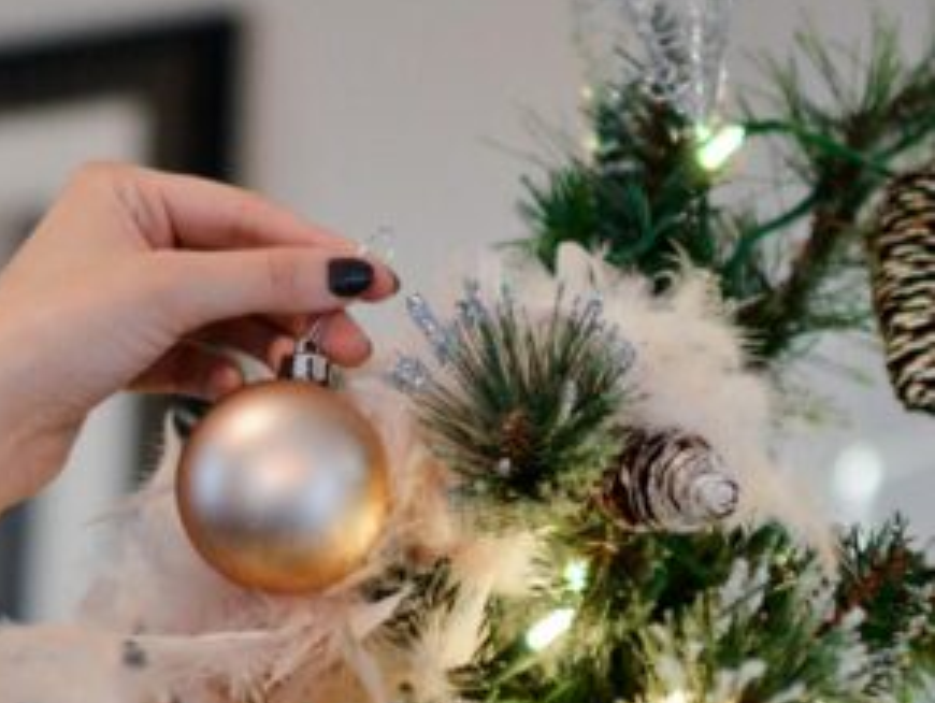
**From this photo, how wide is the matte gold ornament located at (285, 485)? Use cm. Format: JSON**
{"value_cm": 6.2}

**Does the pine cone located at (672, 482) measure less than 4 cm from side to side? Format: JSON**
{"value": true}

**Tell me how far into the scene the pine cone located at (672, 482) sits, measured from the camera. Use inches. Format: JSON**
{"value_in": 31.4}

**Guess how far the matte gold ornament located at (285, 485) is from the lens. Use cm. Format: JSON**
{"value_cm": 82.5}

